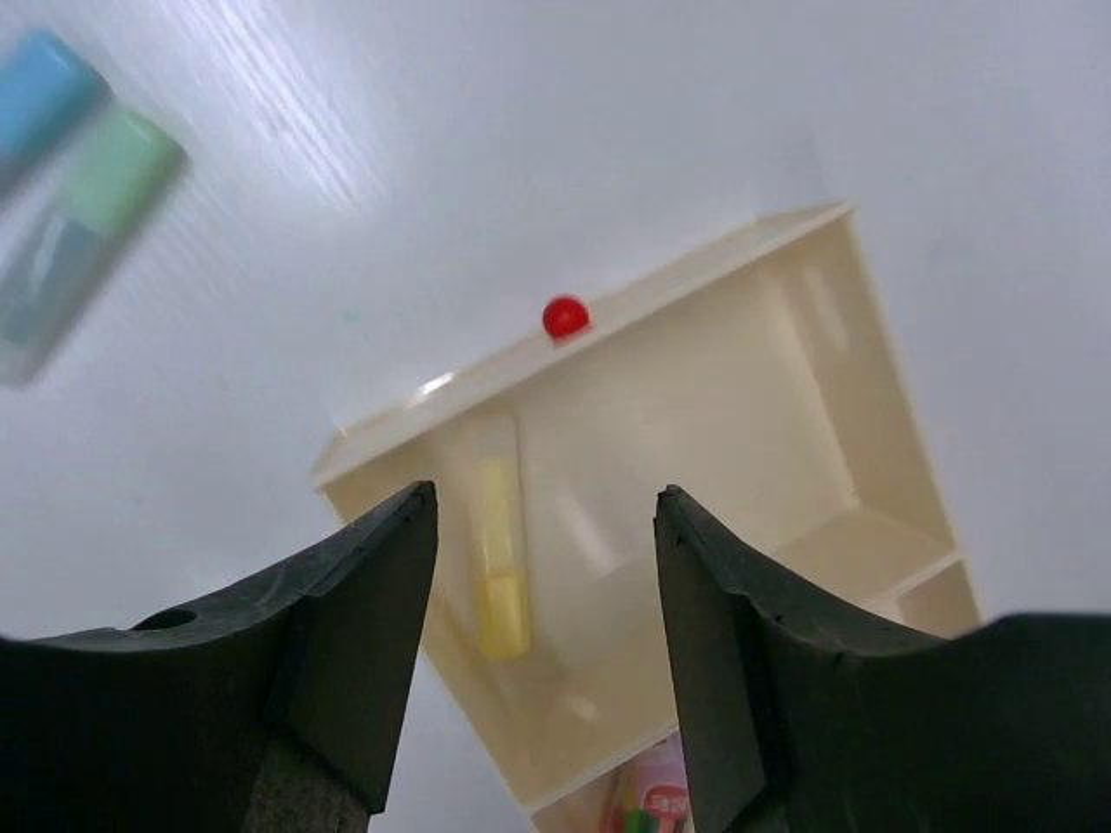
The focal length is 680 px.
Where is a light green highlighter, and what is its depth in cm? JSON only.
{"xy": [129, 160], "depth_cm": 25.2}
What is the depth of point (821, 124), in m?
0.323
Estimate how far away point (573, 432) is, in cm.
32.3
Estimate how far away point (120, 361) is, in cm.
27.7
